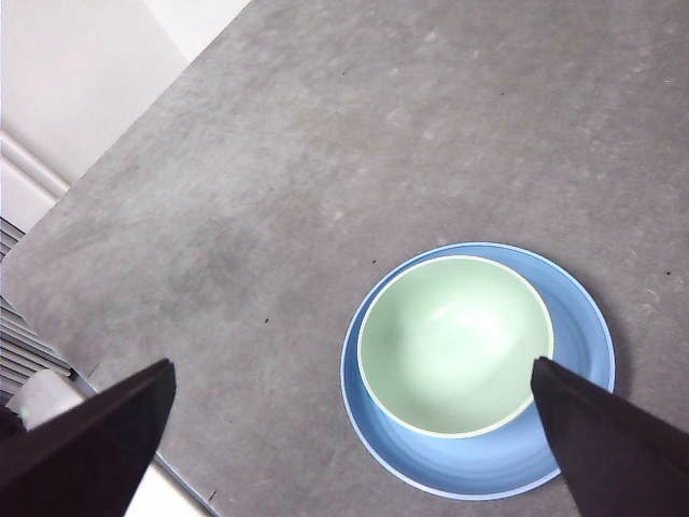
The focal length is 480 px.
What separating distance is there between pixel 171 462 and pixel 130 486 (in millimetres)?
370

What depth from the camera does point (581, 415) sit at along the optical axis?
98 mm

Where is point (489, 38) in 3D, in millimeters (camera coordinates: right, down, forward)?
(164, -264, 588)

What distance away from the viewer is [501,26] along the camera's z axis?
1.940 ft

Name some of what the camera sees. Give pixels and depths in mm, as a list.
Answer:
- bowl (455, 346): 393 mm

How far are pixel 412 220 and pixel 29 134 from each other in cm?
121.9

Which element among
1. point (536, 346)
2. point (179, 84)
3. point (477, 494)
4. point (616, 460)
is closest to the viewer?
point (616, 460)

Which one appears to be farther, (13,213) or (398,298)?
(13,213)

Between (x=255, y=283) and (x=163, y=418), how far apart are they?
39.5 centimetres

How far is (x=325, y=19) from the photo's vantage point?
2.473 feet

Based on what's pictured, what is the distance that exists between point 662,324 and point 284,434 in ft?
0.99

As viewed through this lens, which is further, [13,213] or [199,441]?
[13,213]

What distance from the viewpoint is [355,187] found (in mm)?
532

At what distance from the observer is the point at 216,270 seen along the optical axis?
1.770 ft

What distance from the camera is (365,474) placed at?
36.8 centimetres

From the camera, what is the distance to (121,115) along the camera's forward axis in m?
1.35

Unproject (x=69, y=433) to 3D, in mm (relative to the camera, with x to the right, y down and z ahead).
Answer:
(-50, 31, 86)

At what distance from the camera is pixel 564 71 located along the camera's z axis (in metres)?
0.51
